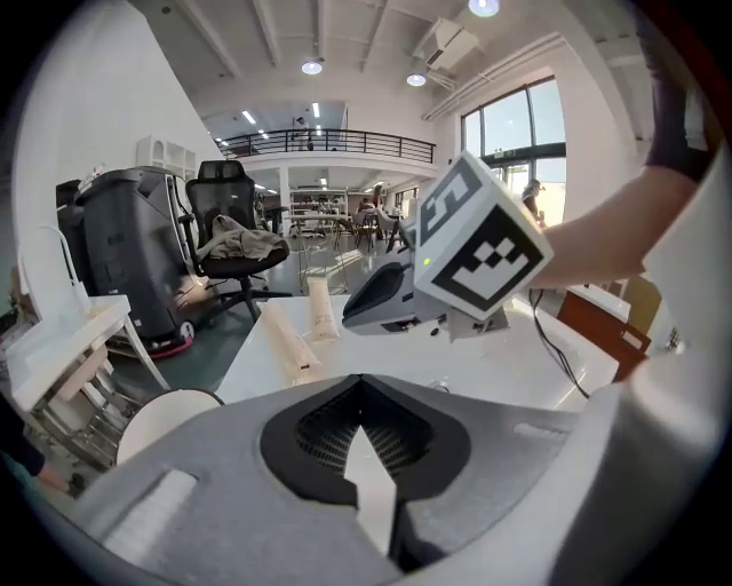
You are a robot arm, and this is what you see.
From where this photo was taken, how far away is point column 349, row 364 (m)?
0.245
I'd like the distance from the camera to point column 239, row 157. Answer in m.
4.200
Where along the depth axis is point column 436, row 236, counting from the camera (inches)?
3.7
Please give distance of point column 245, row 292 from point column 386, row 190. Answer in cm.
607.2
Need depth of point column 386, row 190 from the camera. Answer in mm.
5682
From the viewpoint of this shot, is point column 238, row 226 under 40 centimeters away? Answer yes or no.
No
